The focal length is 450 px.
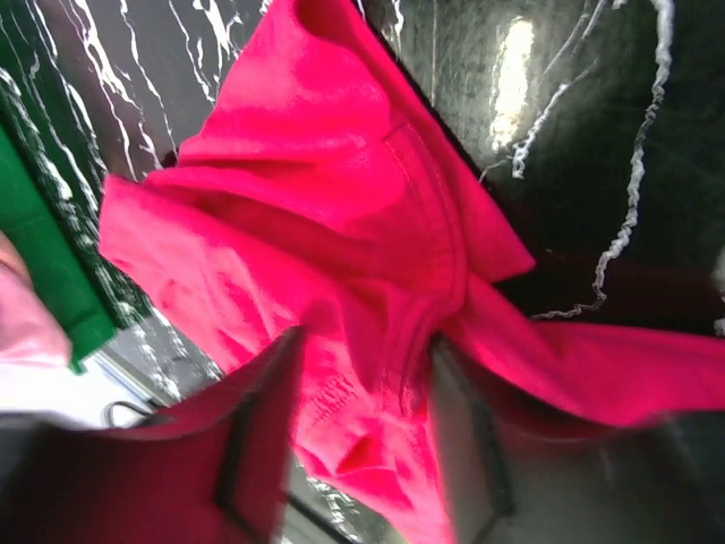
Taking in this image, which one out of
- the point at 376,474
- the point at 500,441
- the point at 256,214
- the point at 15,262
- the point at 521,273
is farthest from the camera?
the point at 15,262

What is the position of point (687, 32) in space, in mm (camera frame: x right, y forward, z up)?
(63, 86, 48)

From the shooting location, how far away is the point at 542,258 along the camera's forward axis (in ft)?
0.433

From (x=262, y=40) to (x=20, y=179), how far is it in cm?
37.8

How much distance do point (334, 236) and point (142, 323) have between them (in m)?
0.372

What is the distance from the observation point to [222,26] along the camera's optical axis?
0.530 feet

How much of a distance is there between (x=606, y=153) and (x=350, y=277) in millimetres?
80

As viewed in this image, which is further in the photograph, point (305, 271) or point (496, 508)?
point (305, 271)

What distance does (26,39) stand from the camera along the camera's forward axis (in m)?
0.264

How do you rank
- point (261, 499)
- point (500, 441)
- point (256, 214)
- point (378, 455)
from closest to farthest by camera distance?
point (500, 441) < point (261, 499) < point (256, 214) < point (378, 455)

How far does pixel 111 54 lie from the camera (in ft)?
0.712

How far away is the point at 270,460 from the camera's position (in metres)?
0.092

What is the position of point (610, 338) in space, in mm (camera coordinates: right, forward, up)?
(66, 120, -17)

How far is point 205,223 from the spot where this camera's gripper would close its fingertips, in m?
0.075

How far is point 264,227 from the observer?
6.53 inches

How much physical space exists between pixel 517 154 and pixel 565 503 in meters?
0.094

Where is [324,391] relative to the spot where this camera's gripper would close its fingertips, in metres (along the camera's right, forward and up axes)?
(-0.014, 0.013, -0.022)

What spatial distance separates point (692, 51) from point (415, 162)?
2.62 inches

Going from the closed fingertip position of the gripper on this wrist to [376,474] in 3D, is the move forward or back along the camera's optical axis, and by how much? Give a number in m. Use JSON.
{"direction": "forward", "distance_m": 0.064}

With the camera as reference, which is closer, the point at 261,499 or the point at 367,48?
the point at 261,499

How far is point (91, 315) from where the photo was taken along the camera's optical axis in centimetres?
48.6

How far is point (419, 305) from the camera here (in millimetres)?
130

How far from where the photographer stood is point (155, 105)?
21.6 cm

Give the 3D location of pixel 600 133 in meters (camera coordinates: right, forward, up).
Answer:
(0.056, 0.105, 0.034)

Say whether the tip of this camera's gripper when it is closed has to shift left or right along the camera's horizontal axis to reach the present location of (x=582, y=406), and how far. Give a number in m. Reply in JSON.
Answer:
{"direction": "right", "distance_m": 0.055}

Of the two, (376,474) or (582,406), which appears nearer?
(582,406)

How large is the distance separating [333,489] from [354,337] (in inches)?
10.87
